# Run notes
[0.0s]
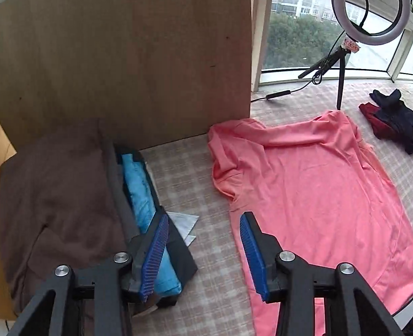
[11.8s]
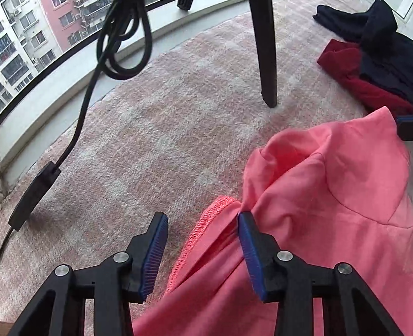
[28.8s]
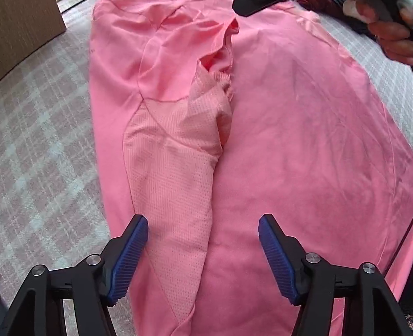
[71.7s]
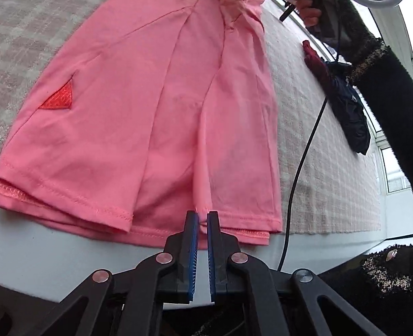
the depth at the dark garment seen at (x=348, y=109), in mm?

Roughly 467 mm

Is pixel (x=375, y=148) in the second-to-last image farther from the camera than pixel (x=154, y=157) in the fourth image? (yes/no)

Yes

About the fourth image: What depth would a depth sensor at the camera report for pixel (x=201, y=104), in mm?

Roughly 182 mm

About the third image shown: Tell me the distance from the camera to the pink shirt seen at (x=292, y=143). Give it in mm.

Roughly 163 mm

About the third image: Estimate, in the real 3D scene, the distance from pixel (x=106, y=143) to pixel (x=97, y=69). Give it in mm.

Roughly 73 mm

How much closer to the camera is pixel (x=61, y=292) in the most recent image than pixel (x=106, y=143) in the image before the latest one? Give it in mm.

48 mm

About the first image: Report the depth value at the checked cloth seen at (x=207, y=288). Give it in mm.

Roughly 287 mm

